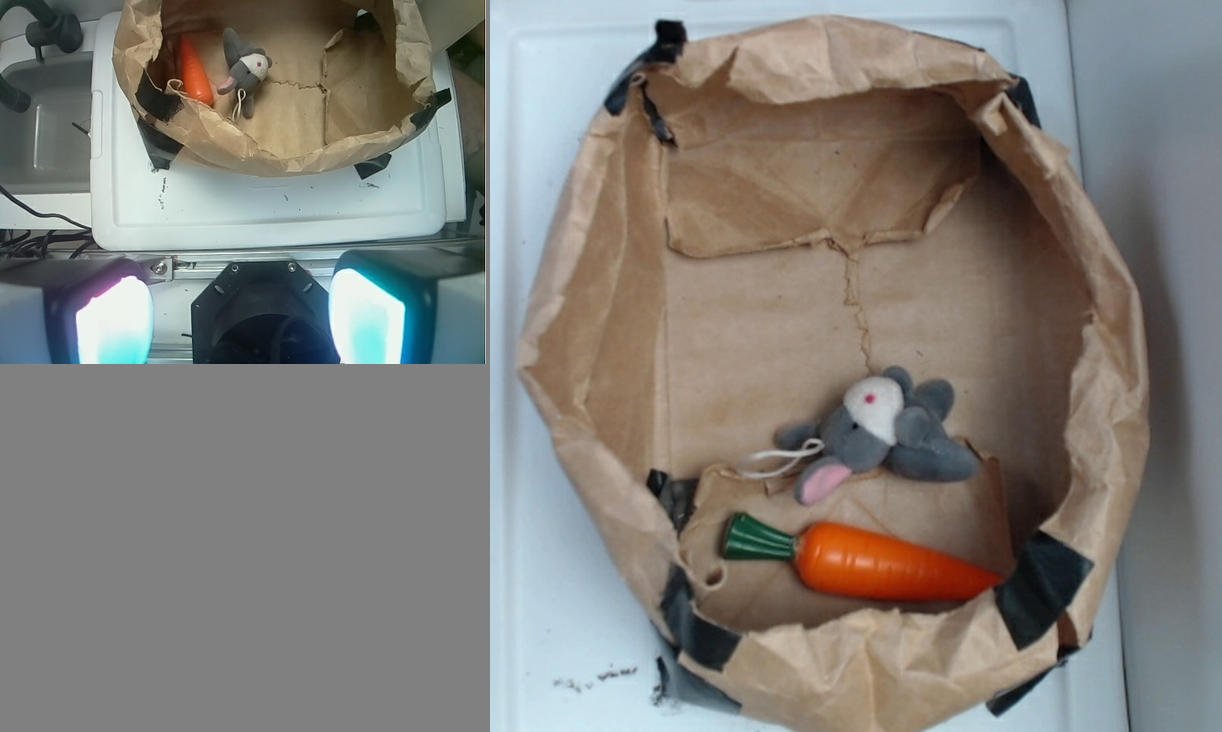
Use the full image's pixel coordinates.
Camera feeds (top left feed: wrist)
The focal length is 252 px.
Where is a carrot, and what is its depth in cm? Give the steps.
Pixel: (195, 70)
Edges: (181, 75), (203, 67)
Apparent size = √((203 - 181)² + (75 - 67)²) = 23 px
True size ≈ 2.4 cm
Depth = focal length · true size / apparent size = 252 · 2.4 / 23 = 26.3 cm
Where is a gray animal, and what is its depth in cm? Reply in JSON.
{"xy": [246, 63], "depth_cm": 24.6}
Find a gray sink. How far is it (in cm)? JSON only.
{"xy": [46, 129], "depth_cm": 36.4}
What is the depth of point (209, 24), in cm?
29.0
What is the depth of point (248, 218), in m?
0.28
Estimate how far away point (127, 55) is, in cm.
17.4
